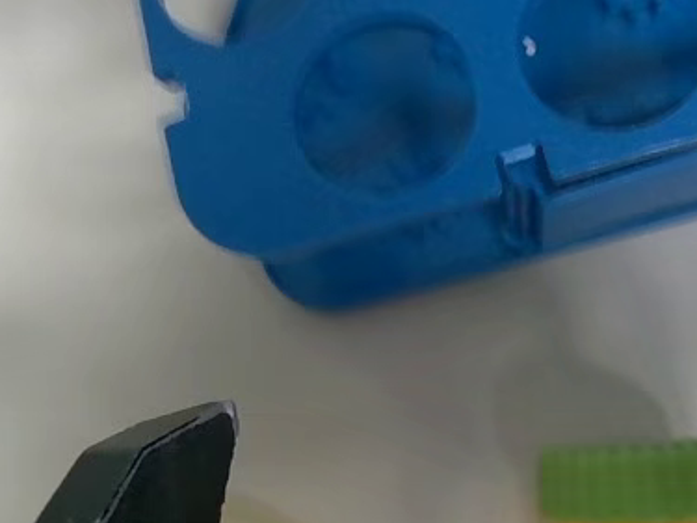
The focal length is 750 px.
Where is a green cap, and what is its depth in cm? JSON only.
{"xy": [681, 481], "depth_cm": 11.3}
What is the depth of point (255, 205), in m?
0.113
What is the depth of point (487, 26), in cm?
11.1
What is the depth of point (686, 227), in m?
0.145
